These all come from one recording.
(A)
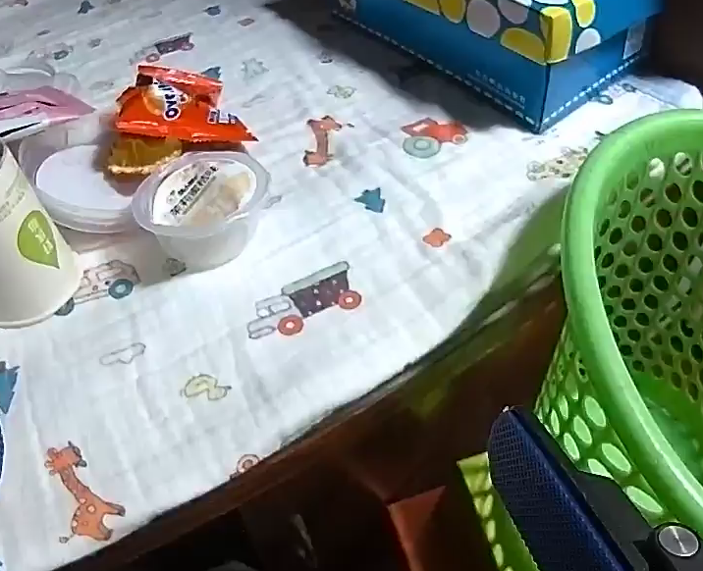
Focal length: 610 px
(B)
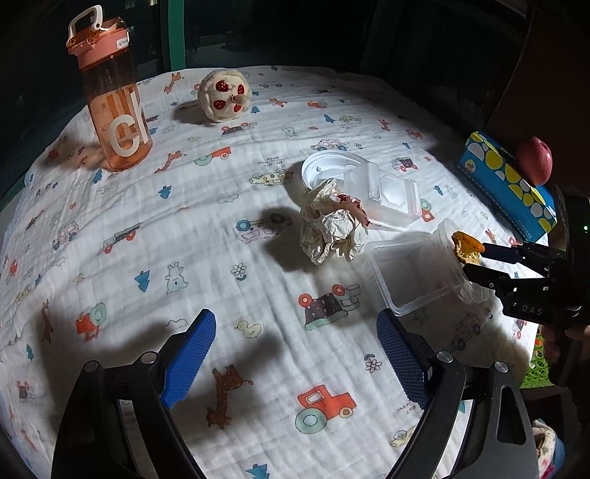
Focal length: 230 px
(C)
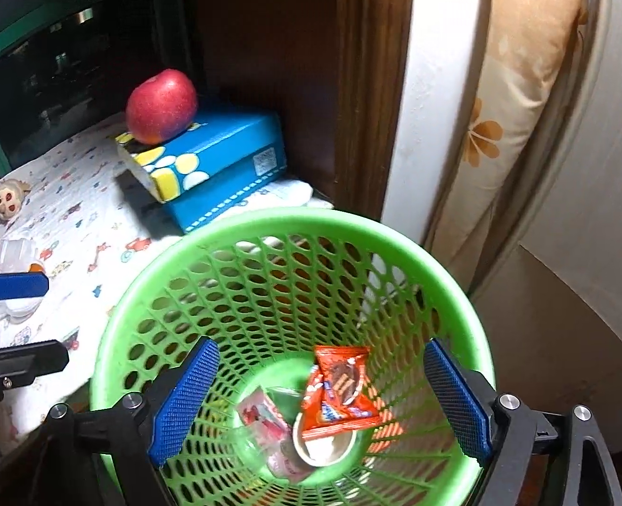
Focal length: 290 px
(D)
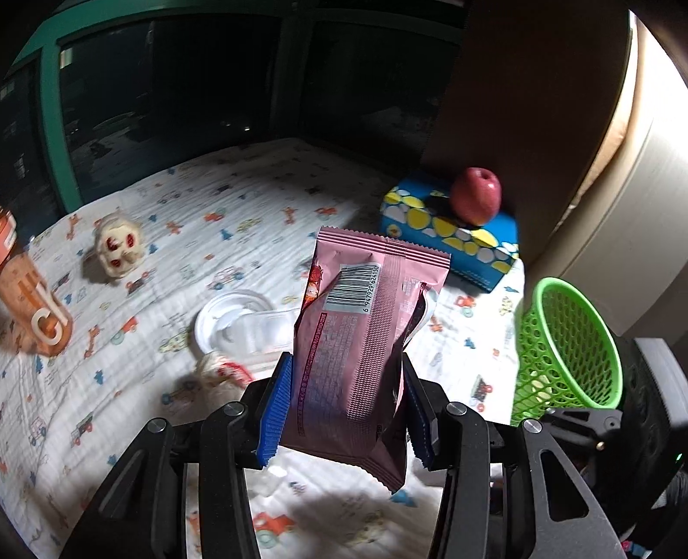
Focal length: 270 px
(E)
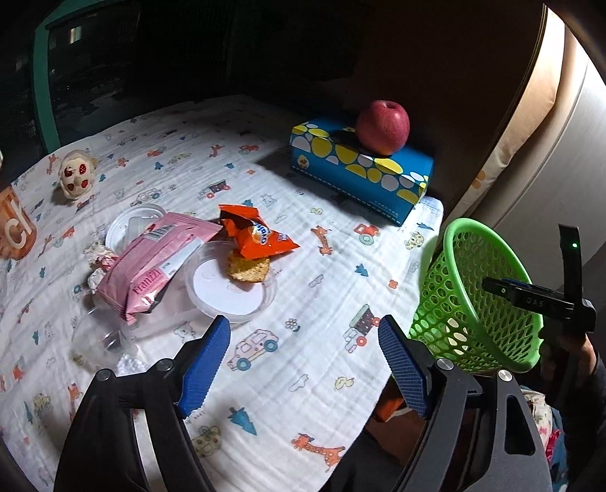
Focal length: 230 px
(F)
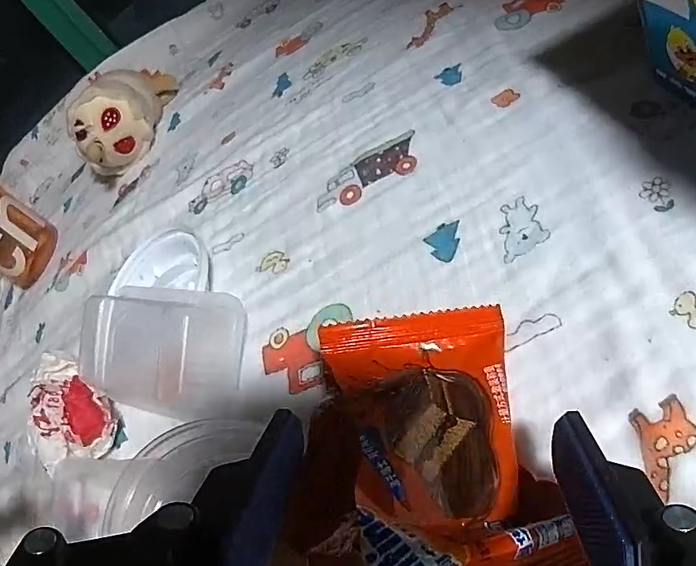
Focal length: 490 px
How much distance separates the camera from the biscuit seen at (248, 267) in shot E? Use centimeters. 23.8 cm
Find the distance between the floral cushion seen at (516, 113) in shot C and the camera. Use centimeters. 34.1 cm
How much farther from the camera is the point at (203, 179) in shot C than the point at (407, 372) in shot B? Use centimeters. 19.9 cm
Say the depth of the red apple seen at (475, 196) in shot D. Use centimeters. 33.1 cm
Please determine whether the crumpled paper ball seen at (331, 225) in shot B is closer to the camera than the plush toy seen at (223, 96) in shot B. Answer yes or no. yes
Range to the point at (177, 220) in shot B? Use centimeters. 19.8 cm
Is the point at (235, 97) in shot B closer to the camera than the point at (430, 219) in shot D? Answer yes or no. yes
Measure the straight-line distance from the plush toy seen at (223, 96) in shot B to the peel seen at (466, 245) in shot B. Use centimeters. 36.0 cm
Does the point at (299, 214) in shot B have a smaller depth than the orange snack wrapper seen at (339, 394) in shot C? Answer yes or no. yes
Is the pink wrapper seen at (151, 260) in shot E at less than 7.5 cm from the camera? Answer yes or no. no
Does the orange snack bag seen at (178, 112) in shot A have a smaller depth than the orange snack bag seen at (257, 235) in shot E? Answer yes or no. no
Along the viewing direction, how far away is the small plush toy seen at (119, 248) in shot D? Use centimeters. 26.7 cm
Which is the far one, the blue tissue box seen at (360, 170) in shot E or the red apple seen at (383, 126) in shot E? the blue tissue box
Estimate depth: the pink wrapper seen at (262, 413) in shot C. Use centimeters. 30.9 cm
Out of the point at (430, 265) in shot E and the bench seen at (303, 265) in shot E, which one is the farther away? the point at (430, 265) in shot E
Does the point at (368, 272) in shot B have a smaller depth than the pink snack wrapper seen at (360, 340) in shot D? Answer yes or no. no
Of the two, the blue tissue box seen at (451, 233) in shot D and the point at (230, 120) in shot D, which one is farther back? the point at (230, 120) in shot D
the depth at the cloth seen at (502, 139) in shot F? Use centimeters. 20.4 cm
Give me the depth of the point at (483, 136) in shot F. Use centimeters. 21.1 cm
